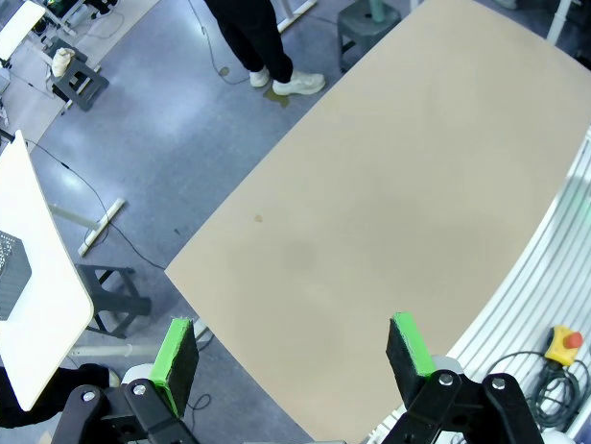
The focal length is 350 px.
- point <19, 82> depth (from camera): 3.4 m
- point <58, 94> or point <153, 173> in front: Point <153, 173>
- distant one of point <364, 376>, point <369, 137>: Point <369, 137>
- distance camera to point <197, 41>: 2.4 m
